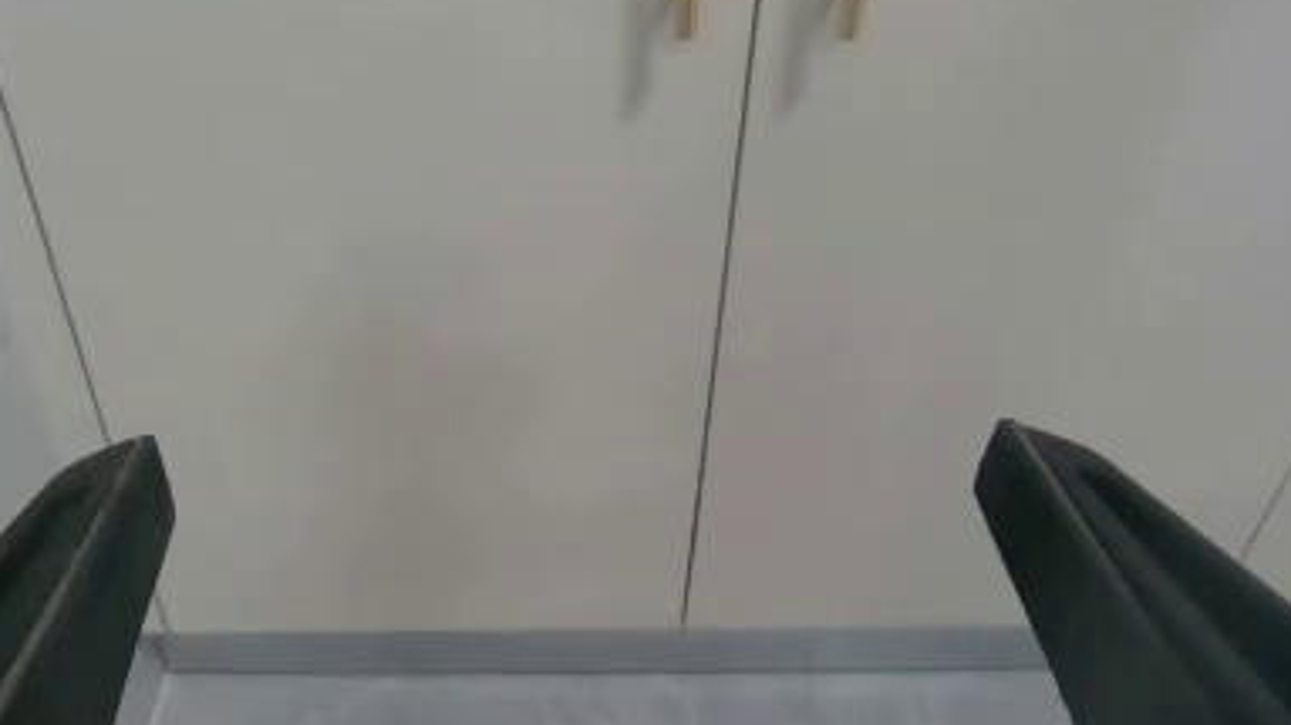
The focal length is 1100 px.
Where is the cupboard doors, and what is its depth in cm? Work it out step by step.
Pixel: (433, 234)
Opposite edges: (62, 261), (719, 261)
Size in pixels = 719 - 62 = 657 px
Real size ≈ 36.5 cm
Depth = focal length · real size / size in pixels = 1100 · 36.5 / 657 = 61.1 cm
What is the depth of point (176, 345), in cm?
64.7
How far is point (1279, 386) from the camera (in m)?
0.669
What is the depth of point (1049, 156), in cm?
56.9
